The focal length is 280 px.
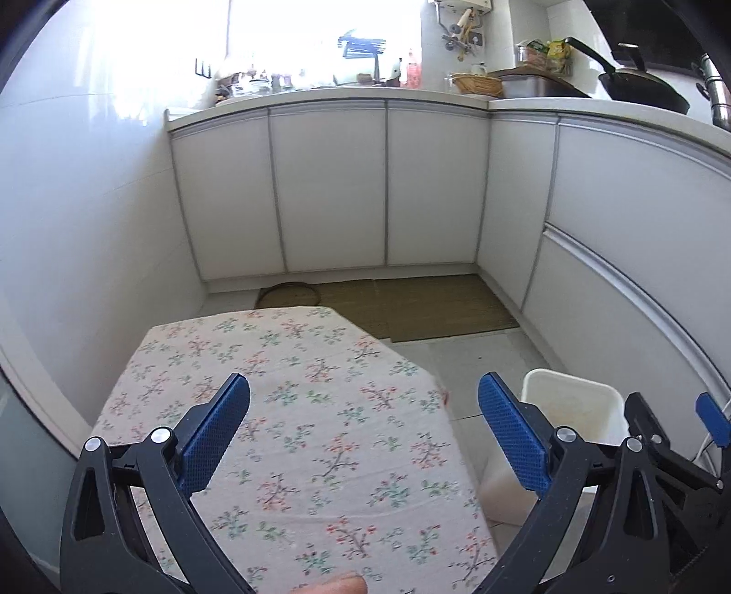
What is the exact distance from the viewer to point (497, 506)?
1.164 ft

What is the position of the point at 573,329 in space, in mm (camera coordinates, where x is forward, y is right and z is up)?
(594, 549, -82)

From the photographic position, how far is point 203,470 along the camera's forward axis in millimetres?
63

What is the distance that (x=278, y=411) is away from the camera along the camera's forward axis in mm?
378

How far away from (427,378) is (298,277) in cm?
84.1

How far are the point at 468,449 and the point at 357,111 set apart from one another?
41.38 inches

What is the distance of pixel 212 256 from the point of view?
1029 mm

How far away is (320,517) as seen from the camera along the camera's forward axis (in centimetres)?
24.8

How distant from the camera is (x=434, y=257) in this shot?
1.144 meters

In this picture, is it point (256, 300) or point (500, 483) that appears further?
point (256, 300)

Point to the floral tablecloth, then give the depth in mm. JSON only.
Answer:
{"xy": [297, 420], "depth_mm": 368}

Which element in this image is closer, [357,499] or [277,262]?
[357,499]

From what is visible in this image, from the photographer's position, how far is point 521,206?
30.73 inches

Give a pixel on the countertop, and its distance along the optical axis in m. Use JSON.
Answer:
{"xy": [525, 104], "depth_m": 0.593}

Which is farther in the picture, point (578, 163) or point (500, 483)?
point (578, 163)

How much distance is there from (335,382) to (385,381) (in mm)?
79

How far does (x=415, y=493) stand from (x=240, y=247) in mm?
1032

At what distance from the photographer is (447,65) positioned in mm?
1100

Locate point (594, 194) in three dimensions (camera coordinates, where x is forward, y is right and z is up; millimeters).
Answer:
(462, 536, 244)
